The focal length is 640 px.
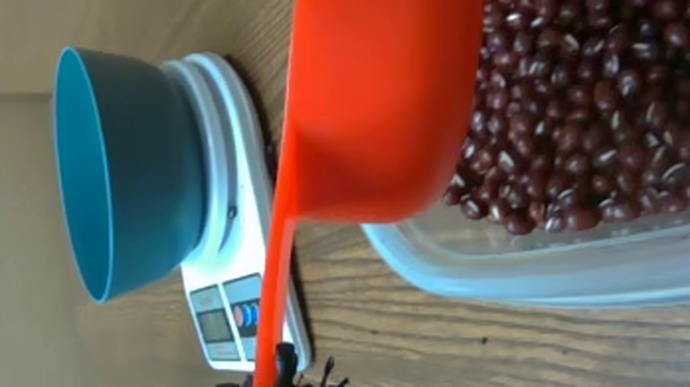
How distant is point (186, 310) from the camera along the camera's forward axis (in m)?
0.57

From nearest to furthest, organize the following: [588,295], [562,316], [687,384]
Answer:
[588,295], [687,384], [562,316]

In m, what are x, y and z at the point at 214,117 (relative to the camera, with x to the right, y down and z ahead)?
(-0.080, -0.046, 0.384)

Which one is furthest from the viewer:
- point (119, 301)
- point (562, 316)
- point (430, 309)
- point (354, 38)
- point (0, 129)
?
point (0, 129)

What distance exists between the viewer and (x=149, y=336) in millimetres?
689

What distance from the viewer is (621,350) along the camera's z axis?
0.21 metres

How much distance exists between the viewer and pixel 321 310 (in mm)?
369

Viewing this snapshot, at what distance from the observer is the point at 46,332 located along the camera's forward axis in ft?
3.56

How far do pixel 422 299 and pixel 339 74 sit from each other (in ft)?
0.70

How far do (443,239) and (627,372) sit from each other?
0.08 m

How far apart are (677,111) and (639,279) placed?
4.7 centimetres

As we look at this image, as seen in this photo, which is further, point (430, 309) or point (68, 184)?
point (68, 184)

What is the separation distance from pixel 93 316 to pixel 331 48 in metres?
0.95

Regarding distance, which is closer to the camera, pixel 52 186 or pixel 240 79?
pixel 240 79

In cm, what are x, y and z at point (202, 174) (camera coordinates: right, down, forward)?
(-8.7, -1.1, 38.3)

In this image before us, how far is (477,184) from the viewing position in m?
0.19

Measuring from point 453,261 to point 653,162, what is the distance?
0.05m

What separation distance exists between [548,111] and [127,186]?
24.1 centimetres

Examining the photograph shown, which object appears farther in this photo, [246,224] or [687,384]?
[246,224]

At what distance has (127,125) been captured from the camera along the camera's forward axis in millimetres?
345

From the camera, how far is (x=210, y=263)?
43.7cm

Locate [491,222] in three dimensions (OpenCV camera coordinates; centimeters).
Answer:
(4.1, 0.8, 18.9)

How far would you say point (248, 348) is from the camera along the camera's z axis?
1.391 feet
